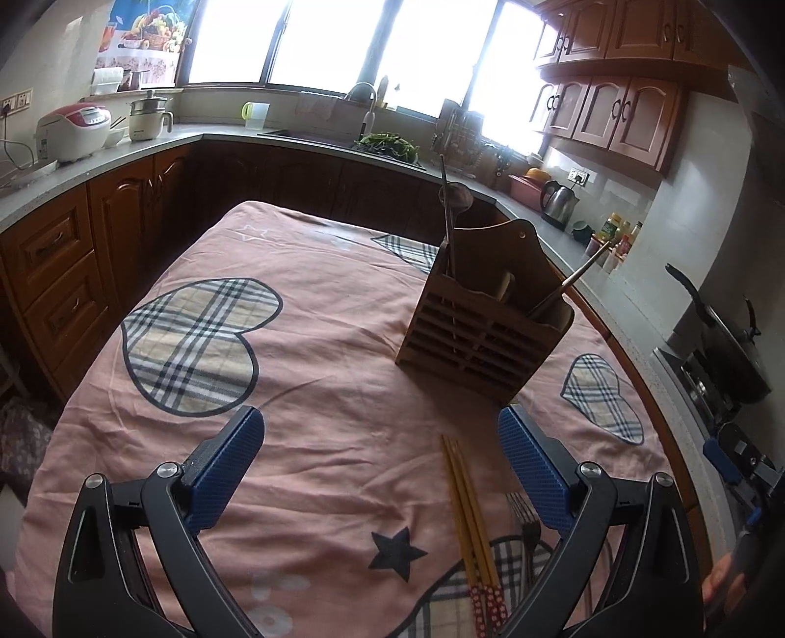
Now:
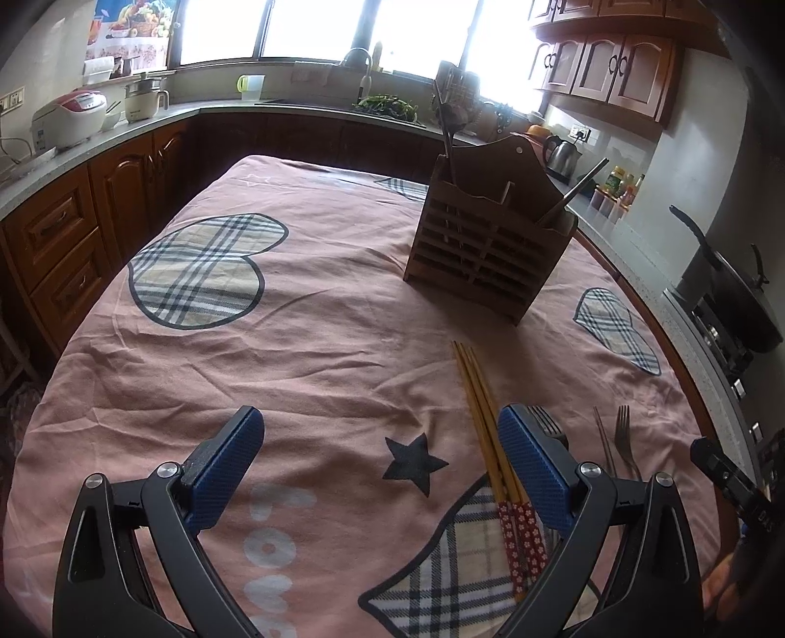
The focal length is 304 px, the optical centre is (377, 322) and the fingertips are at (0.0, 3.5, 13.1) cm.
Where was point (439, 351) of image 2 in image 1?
[426, 444]
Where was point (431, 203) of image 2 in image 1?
[427, 296]
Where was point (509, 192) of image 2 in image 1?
[508, 288]
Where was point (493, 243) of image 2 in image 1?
[487, 336]
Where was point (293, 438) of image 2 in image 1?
[289, 533]
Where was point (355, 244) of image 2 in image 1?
[349, 321]
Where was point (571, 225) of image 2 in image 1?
[567, 317]
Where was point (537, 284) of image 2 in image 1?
[527, 374]
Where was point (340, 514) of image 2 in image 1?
[331, 596]
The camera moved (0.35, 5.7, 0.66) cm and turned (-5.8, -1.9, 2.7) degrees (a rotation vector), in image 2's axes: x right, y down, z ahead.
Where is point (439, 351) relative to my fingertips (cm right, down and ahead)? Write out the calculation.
In image 1: (426, 444)
Lens distortion: too large to triangulate
Depth by eye: about 25.9 cm
Right of the camera = (x - centre x) * depth / focal length = (439 - 377) * 25.9 / 304 = 5.3 cm
Down from the camera = (y - centre y) * depth / focal length = (351 - 322) * 25.9 / 304 = 2.5 cm
Offset = (right, down, depth) - fingertips = (5.3, 2.5, 25.9) - (0.0, 3.5, 13.1) = (5.3, -1.0, 12.8) cm
Is that point where the fingertips would close? no
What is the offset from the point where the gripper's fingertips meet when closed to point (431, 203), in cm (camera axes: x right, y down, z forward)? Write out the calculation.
In image 1: (427, 296)
Lens distortion: too large to triangulate
Depth by eye: about 26.8 cm
Right of the camera: about 5.0 cm
Down from the camera: about -11.1 cm
Offset = (right, down, depth) - fingertips = (5.0, -11.1, 26.8) - (0.0, 3.5, 13.1) = (5.0, -14.6, 13.7) cm
Is that point where the fingertips would close? no
